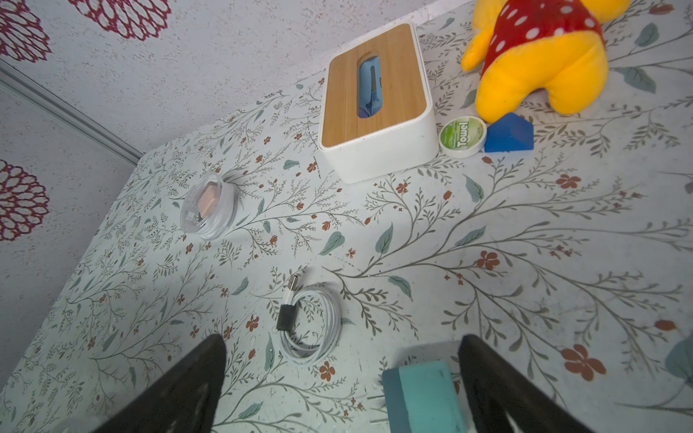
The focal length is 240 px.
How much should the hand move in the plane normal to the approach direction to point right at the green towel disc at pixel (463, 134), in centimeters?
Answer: right by 12.4 cm, up by 4.2 cm
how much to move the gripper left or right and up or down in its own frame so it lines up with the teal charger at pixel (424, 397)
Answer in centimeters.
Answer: right by 5.2 cm, down by 8.3 cm
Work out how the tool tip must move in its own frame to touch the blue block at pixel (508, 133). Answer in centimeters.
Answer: right by 15.5 cm, up by 4.8 cm, forward by 17.6 cm
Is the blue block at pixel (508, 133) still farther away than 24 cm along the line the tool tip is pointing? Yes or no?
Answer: no
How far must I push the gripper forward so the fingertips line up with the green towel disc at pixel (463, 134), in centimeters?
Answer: approx. 20.0 cm
